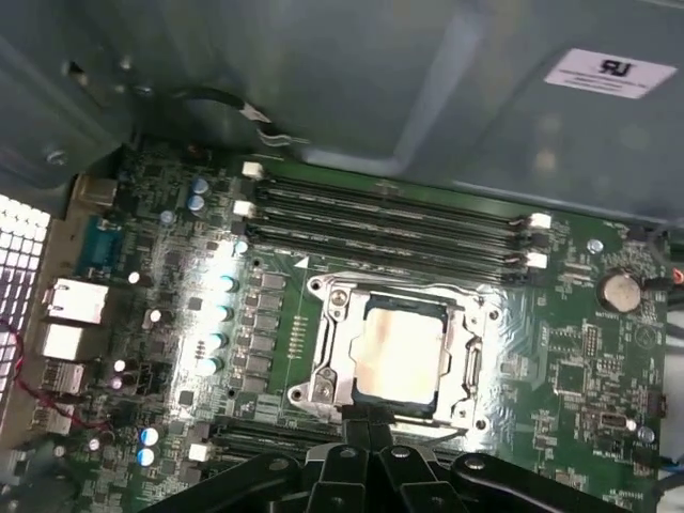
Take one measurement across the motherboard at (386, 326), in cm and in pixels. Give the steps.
Real size ≈ 31.1 cm
Endpoints: (45, 326), (663, 326)
Size in the image = 663 - 45 = 618 px
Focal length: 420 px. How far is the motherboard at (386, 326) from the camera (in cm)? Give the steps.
Depth = focal length * real size / size in the image = 420 * 31.1 / 618 = 21.1 cm
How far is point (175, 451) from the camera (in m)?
0.208
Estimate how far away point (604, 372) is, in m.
0.224
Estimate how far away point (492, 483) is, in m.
0.102
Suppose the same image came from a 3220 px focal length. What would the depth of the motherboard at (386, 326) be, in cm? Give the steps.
Depth = focal length * real size / size in the image = 3220 * 31.1 / 618 = 162.0 cm
